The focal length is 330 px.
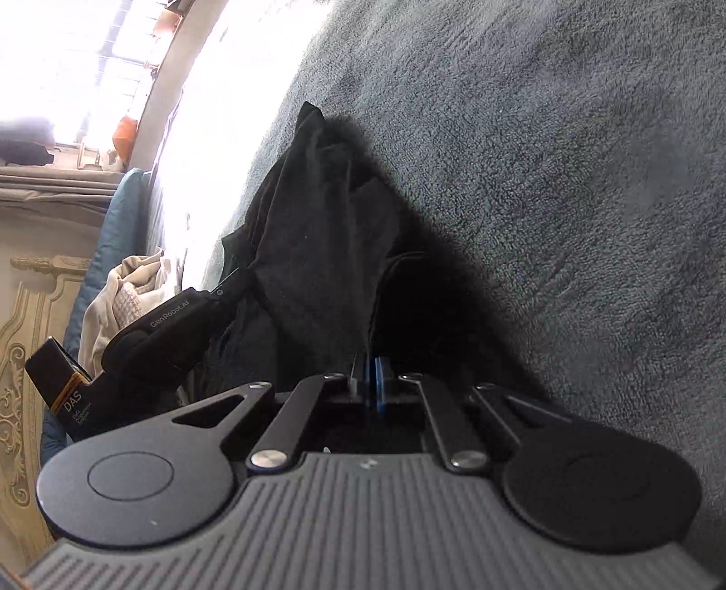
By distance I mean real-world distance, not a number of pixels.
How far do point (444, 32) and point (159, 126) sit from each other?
1.94 meters

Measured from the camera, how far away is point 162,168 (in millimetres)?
904

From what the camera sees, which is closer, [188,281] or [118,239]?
[188,281]

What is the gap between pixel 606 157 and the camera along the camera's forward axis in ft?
0.31

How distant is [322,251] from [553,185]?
0.402 feet

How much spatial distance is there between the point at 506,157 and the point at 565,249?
46 millimetres

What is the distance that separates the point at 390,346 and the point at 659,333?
10.1 cm

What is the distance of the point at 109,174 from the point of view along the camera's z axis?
148.9cm

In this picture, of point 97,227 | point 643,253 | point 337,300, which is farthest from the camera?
point 97,227

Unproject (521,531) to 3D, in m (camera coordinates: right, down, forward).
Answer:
(0.022, 0.037, 0.036)

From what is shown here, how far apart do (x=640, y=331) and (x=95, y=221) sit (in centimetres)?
215.3

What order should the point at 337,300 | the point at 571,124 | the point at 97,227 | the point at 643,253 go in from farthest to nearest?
the point at 97,227 > the point at 337,300 > the point at 571,124 > the point at 643,253

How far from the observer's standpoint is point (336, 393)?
92 mm

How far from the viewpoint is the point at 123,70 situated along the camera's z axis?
1.55 metres

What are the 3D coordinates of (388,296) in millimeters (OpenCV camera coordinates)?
(8, 6, 129)

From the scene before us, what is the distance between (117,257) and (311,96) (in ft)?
3.24

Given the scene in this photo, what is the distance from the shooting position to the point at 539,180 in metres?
0.12

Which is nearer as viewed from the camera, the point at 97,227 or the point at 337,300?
the point at 337,300

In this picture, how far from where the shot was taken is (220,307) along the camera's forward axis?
0.643 ft

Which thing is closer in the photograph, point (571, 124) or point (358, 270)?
point (571, 124)

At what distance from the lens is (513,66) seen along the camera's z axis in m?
0.12

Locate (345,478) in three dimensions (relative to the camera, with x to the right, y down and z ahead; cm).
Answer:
(-0.4, 3.4, 5.1)

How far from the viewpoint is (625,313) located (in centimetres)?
8.9
